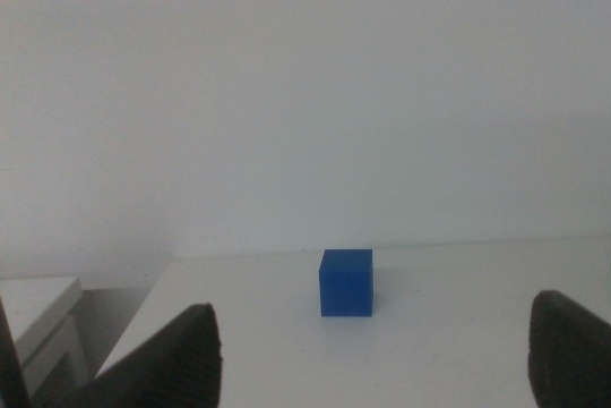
### What lateral offset separates the blue cube from the gripper's fingertips (cm)?
Left: 1.8 cm.

### If the hand keeps moving straight where it points, how far until the fingertips are level with the blue cube (cm)?
34.1 cm.

